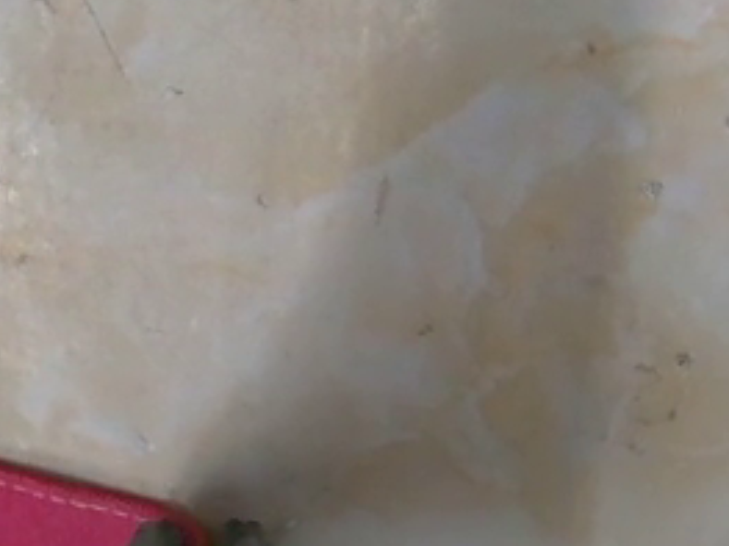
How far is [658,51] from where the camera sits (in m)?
0.121

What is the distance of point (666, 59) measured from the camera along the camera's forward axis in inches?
4.75

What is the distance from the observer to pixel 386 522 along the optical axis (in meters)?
0.143

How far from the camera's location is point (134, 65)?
132mm

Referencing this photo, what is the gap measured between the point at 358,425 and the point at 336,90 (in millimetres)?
38

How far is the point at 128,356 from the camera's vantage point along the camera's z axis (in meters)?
0.143

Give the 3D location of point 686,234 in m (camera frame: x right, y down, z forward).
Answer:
(0.032, -0.004, 0.125)

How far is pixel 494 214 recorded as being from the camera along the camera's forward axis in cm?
12.9

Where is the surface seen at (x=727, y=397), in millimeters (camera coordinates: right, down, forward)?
(38, 13, 129)

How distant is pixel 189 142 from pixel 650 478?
63mm

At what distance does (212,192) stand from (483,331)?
1.33 inches

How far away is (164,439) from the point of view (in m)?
0.146

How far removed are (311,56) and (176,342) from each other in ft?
0.123

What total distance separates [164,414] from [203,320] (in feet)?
0.046

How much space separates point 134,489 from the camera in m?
0.149

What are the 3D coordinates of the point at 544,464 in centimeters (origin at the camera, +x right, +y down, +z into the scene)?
(2.0, 2.2, 13.6)

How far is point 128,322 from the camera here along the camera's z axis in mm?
142

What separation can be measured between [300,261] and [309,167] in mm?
11
